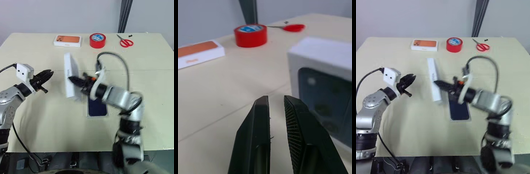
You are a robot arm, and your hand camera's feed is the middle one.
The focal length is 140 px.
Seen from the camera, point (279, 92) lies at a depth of 26.6 centimetres.
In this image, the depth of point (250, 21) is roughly 86.6 centimetres.
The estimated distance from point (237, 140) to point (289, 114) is 3.3 centimetres.
